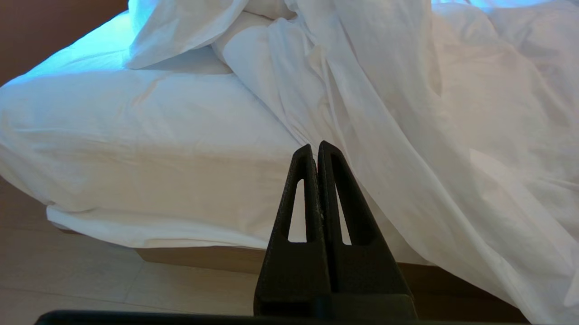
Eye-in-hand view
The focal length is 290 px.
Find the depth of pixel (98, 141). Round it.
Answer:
Roughly 45 cm.
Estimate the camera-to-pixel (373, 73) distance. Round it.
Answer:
Its depth is about 27 cm.
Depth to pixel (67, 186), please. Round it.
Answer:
It's about 51 cm away.
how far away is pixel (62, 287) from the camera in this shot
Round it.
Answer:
98 cm, roughly.
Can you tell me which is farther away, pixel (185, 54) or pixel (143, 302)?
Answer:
Pixel (143, 302) is the more distant one.
